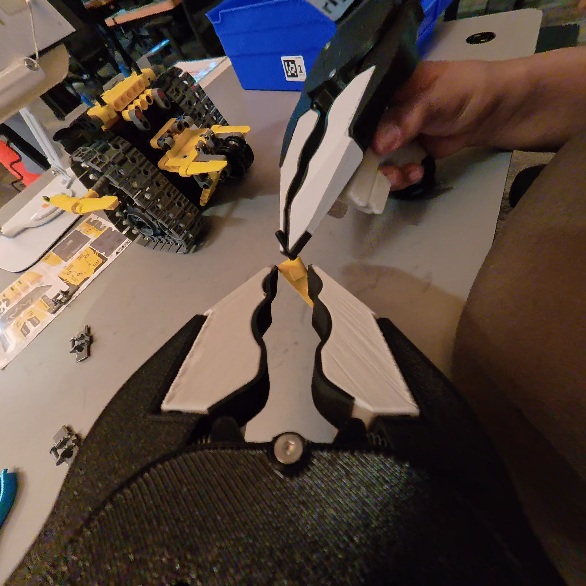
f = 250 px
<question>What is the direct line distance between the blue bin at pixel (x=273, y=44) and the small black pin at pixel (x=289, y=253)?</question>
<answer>approx. 39.3 cm</answer>
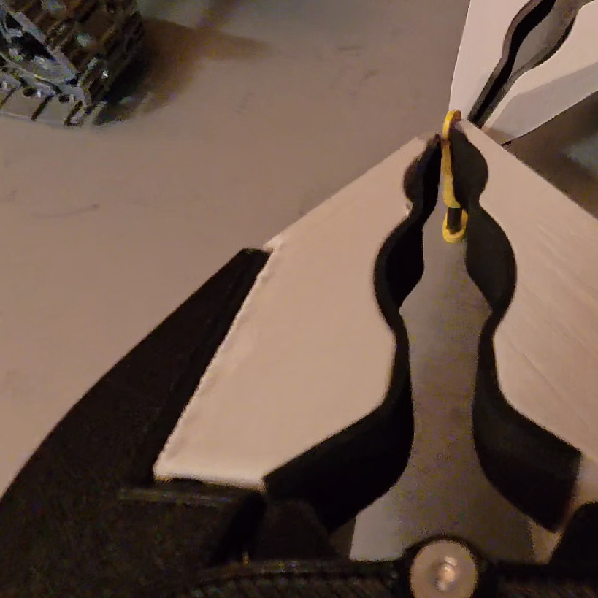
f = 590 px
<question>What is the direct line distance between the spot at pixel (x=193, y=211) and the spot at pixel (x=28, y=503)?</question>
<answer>approx. 14.2 cm</answer>
